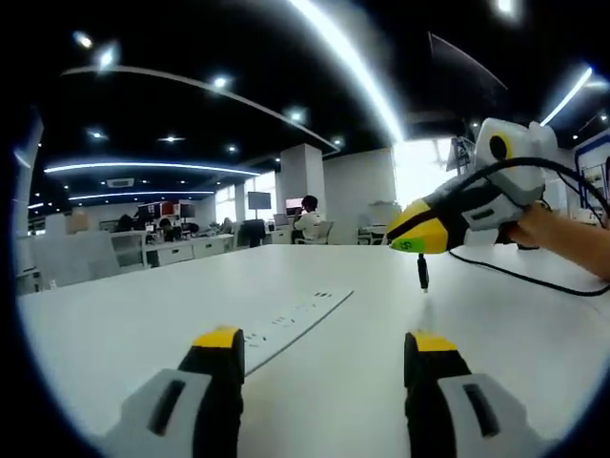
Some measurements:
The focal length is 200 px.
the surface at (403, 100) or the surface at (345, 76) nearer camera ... The surface at (345, 76).
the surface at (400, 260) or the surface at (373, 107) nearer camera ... The surface at (400, 260).
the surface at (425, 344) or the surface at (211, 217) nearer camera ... The surface at (425, 344).
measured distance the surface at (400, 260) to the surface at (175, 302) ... 0.48 m.
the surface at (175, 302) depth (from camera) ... 0.25 m.
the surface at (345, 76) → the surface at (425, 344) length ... 3.02 m.
